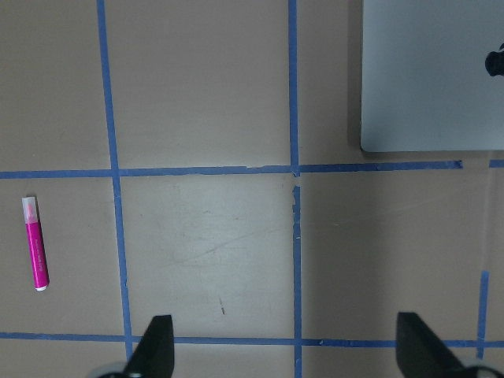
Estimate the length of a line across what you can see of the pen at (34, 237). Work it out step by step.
Actual size ~ 13.2 cm
Edges: (29, 197), (42, 290)
Size in the image = sqrt((42 - 29)**2 + (290 - 197)**2) = 94 px
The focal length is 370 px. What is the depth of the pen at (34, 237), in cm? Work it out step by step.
Depth = focal length * actual size / size in the image = 370 * 13.2 / 94 = 52.0 cm
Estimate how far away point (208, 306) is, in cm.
50.6
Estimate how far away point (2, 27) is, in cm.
47.1
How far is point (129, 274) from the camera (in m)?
0.51
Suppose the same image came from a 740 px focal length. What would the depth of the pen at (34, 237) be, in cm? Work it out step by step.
Depth = focal length * actual size / size in the image = 740 * 13.2 / 94 = 103.9 cm
